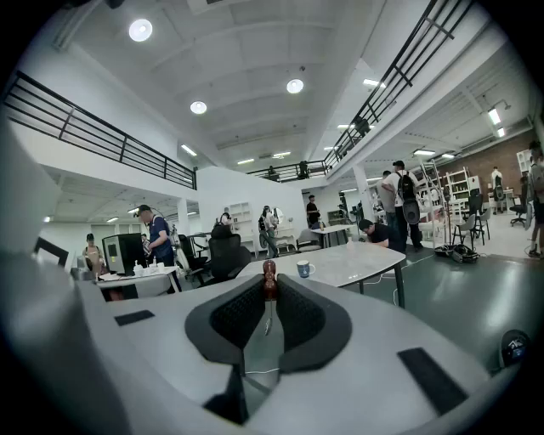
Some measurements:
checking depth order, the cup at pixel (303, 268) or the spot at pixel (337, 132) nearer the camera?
The cup at pixel (303, 268) is closer.
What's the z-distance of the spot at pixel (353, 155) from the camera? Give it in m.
Roughly 2.816 m.
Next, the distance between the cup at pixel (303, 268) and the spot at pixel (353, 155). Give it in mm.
Approximately 3425 mm.
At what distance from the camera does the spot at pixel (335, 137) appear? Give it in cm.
542.4 cm or so.
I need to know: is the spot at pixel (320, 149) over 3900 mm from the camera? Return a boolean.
true
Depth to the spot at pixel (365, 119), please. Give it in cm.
The spot at pixel (365, 119) sits about 230.8 cm away.
